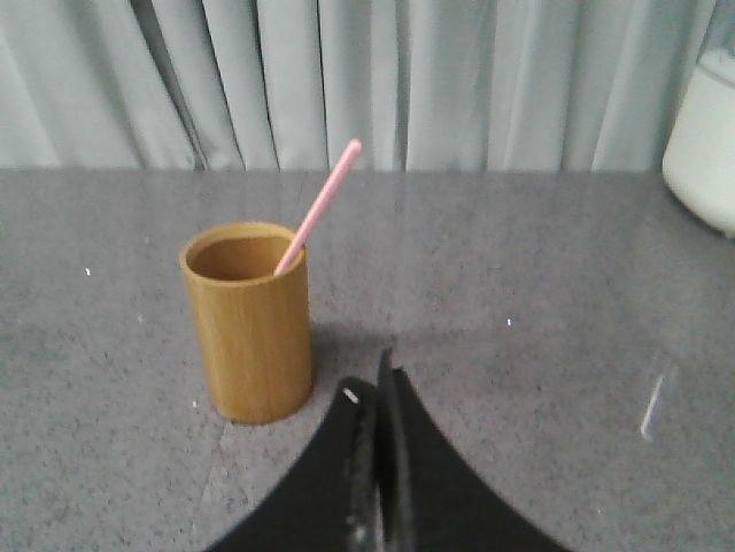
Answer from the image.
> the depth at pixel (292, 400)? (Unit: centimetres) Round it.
Pixel (292, 400) sits 42 cm from the camera.
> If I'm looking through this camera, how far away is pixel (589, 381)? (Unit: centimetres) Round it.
The scene depth at pixel (589, 381) is 45 cm.
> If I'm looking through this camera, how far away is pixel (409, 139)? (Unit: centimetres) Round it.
From the viewpoint of this photo, pixel (409, 139) is 77 cm away.
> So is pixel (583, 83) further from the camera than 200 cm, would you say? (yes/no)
No
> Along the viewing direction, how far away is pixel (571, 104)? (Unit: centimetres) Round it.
Pixel (571, 104) has a depth from the camera of 73 cm.
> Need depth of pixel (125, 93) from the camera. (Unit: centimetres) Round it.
Measured from the camera, pixel (125, 93) is 75 cm away.
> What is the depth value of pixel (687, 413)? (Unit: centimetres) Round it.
The range from the camera to pixel (687, 413) is 42 cm.
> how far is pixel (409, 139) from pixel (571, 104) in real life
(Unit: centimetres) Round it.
The real-world distance between pixel (571, 104) and pixel (409, 139) is approximately 21 cm.
